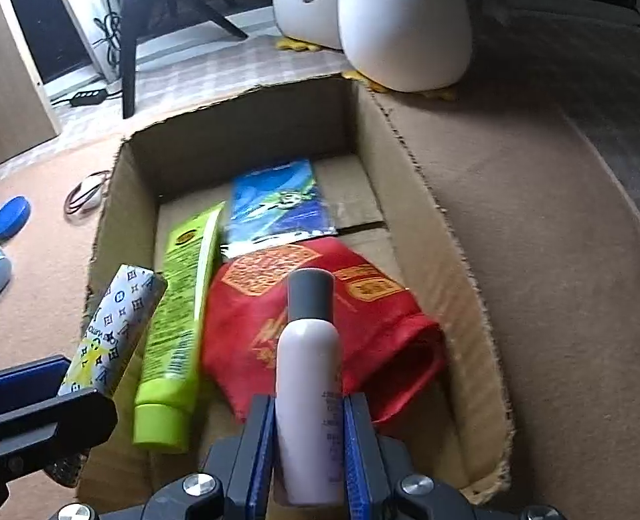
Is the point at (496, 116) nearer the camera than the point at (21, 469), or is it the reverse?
The point at (21, 469).
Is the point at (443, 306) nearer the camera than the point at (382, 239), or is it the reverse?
The point at (443, 306).
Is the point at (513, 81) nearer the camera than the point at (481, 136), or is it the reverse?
The point at (481, 136).
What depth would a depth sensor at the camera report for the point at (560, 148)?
About 0.289 m.
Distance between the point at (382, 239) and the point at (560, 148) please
About 0.182 m.
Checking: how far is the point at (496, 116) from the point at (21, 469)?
About 0.380 m.
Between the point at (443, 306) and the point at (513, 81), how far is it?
About 0.296 m.
